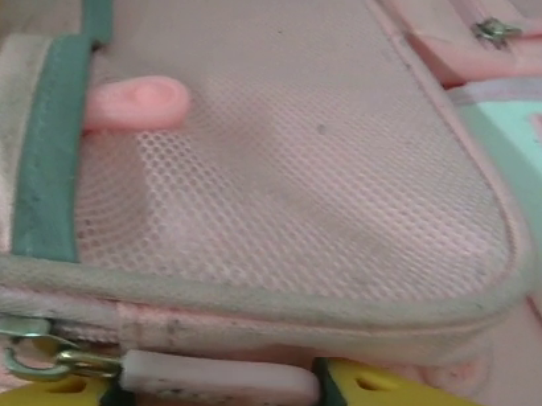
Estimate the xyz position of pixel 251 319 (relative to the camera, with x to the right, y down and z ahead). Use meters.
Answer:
(-0.003, 0.018, 0.079)

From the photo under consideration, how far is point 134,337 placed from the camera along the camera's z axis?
0.255 ft

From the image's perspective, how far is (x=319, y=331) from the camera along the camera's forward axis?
0.08 meters

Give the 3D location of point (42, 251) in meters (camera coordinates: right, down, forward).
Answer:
(-0.036, 0.008, 0.079)

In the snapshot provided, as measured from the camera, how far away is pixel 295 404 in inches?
3.18

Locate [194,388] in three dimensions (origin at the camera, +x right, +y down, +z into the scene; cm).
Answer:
(-1.1, 2.8, 7.7)

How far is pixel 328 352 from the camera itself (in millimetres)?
87

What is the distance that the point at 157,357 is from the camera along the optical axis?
0.258 ft

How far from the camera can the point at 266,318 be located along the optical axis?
79mm

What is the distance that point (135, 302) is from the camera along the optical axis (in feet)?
0.25

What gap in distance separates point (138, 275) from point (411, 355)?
0.163ft

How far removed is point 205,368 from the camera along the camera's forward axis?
0.08 m

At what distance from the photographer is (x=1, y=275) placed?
0.07 metres
